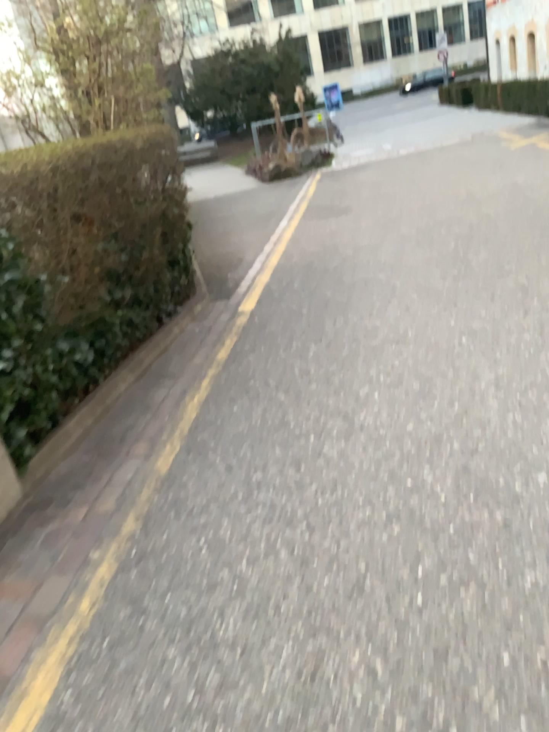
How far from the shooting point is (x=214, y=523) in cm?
242

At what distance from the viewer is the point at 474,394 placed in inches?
115

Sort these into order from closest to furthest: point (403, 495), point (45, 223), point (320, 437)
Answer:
point (403, 495) → point (320, 437) → point (45, 223)

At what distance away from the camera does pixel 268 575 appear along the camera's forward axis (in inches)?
81.7

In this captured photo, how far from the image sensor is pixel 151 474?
290 cm

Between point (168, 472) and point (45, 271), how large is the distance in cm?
124

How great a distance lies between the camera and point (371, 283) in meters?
4.97

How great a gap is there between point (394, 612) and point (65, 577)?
1251 millimetres

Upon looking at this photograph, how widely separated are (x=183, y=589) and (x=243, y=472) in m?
0.71

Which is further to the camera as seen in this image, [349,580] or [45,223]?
[45,223]

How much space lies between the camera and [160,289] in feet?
15.5

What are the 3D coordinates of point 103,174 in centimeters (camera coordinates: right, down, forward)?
(-104, -112, 374)

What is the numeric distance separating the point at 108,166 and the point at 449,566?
3079mm

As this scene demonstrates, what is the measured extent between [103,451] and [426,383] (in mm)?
1715

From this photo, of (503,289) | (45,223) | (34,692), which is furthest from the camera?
(503,289)

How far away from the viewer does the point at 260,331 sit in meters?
4.52

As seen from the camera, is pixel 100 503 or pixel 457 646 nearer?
pixel 457 646

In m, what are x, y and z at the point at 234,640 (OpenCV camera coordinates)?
(-0.12, 0.85, 1.84)

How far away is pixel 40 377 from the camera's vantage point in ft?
9.96

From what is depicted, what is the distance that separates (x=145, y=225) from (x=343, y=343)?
5.52 ft

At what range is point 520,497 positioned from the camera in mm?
2158

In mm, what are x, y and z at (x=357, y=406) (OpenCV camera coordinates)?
(423, 241, 3086)

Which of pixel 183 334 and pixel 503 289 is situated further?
pixel 183 334
